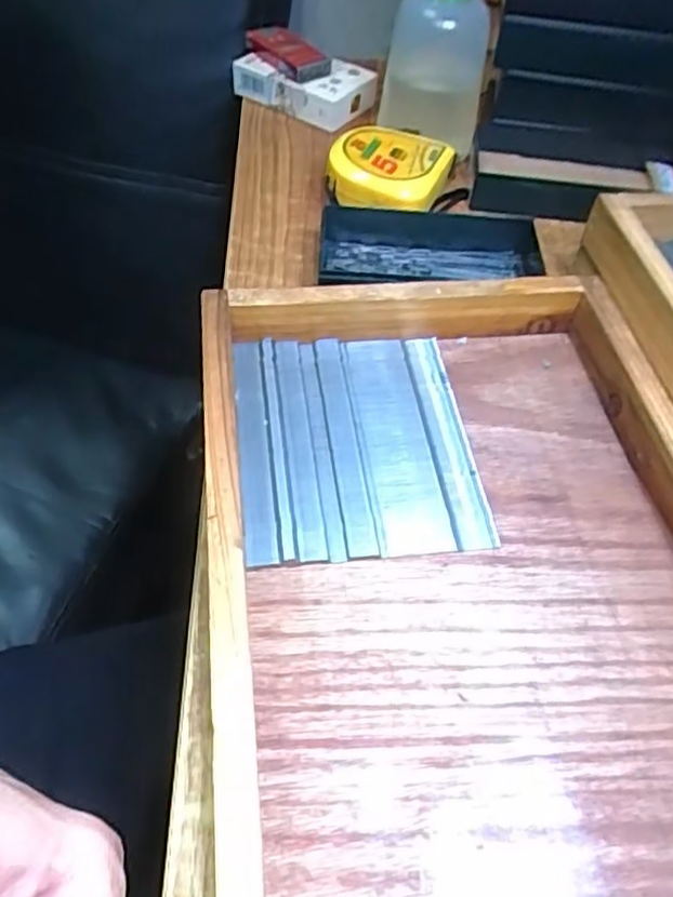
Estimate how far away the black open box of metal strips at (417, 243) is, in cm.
40.3
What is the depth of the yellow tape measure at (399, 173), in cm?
42.0
